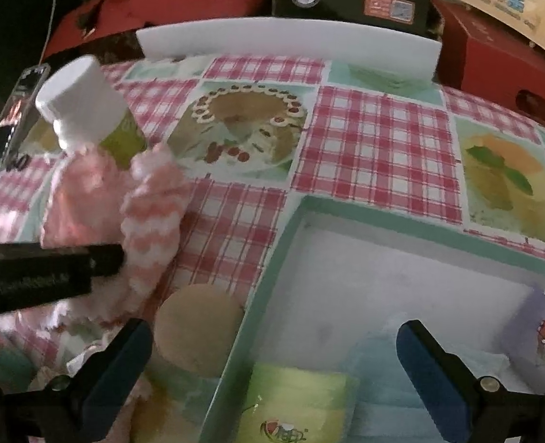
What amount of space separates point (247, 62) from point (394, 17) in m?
0.176

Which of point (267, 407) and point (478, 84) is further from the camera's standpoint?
point (478, 84)

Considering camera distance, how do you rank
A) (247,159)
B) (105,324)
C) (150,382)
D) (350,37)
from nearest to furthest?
(150,382) < (105,324) < (247,159) < (350,37)

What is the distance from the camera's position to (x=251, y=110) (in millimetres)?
242

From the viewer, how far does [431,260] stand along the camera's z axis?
0.156m

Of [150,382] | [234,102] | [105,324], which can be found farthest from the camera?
[234,102]

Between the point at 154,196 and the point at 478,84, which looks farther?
the point at 478,84

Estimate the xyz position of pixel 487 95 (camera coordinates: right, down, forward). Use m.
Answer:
(0.278, -0.168, 0.280)

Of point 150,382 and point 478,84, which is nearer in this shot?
point 150,382

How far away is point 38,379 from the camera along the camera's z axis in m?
0.114

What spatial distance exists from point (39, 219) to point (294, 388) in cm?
25.6

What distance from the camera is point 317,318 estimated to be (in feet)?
0.483

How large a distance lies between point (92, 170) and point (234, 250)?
102 mm

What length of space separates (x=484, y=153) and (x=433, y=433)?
0.710 feet

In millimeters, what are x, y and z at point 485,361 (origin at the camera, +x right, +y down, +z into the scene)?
(104, 66, 102)

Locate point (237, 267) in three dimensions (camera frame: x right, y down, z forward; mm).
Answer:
(-21, 27, 171)

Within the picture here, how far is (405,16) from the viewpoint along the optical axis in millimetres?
246

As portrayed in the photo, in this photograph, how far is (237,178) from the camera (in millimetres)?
205

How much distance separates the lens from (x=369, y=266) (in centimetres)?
15.9

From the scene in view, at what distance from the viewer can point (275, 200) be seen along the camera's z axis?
0.192m

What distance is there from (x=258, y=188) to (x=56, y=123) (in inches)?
5.81

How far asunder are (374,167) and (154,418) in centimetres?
21.4

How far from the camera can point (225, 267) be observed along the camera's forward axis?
0.171 m
